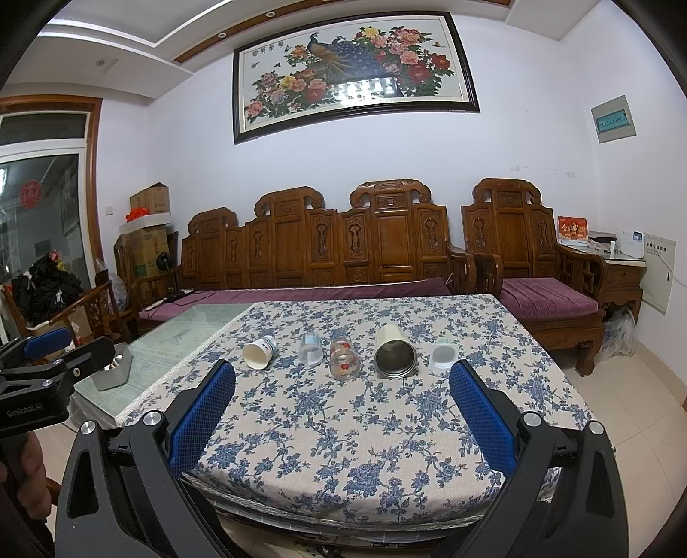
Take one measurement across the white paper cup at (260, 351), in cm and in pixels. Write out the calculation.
Actual span ≈ 6.7 cm
Opposite edges: (255, 340), (267, 365)
Span in pixels = √((267 - 255)² + (365 - 340)²) = 28 px
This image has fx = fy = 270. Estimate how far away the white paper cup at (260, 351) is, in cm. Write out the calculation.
Depth = focal length · actual span / span in pixels = 270 · 6.7 / 28 = 64.6 cm
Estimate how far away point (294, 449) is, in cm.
36.7
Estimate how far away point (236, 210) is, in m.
1.891
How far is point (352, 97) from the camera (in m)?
1.481
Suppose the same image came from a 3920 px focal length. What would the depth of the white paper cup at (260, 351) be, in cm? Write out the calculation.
Depth = focal length · actual span / span in pixels = 3920 · 6.7 / 28 = 938.0 cm
